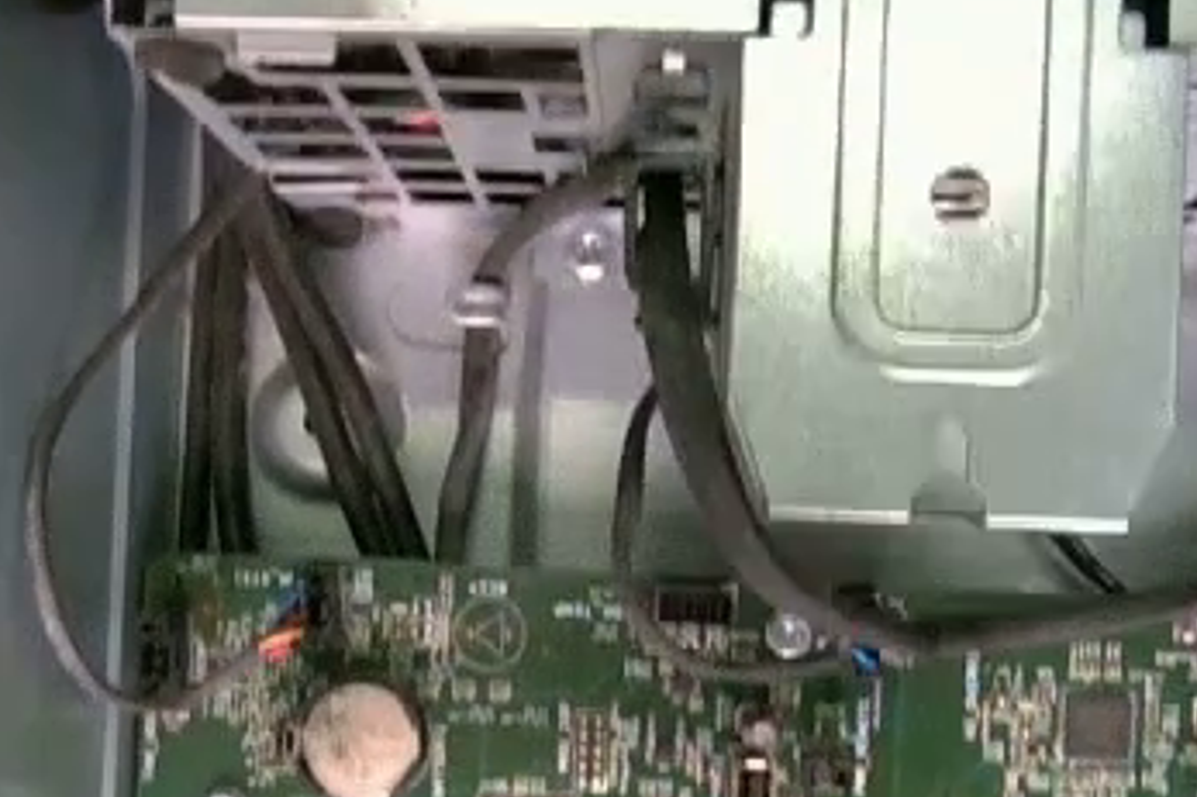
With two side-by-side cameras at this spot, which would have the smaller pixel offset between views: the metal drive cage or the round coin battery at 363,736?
The round coin battery.
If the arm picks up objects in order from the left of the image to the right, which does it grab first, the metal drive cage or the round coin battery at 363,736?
The round coin battery.
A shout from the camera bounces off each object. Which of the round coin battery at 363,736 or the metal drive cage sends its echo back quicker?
The metal drive cage.
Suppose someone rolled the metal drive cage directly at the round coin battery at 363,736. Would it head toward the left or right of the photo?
Left.
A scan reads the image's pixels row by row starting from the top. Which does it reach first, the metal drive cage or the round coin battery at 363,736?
The metal drive cage.
